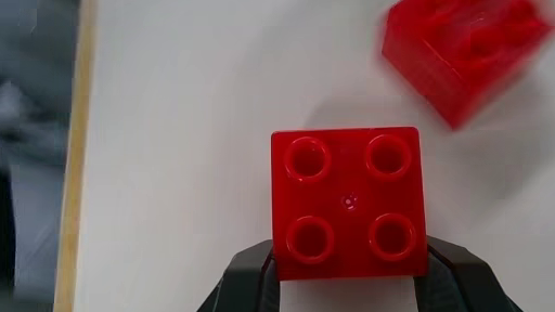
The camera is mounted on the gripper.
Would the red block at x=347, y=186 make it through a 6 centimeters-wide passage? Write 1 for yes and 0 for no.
1
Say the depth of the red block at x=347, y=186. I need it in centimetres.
8.7 centimeters
